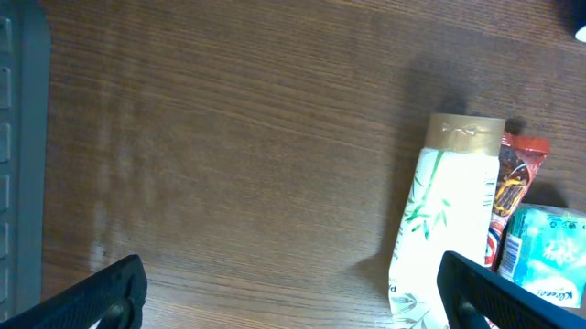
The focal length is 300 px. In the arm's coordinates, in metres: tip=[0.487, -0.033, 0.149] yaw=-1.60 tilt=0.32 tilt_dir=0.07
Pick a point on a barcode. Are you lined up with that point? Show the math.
Barcode: pixel (514, 242)
Going straight down, the gripper lands at: (299, 178)
Offset right in the image ≈ 0.168 m
Offset up in the image ≈ -0.044 m
Image right, in the arm's axes = (cos(yaw), sin(yaw)) = (cos(-1.60), sin(-1.60)) = (-0.029, -1.000)
Image up, in the arm's axes = (-sin(yaw), cos(yaw)) = (1.000, -0.029)
Move = offset right × image right + offset up × image up = 0.168 × (-0.029, -1.000) + (-0.044) × (1.000, -0.029) = (-0.049, -0.167) m
Target = tip + move = (0.487, -0.033) + (-0.049, -0.167) = (0.438, -0.200) m
Length of the move = √((-0.049)² + (-0.167)²) = 0.174 m
Lined up (within 0.02 m)? 0.174 ≥ 0.02, so no
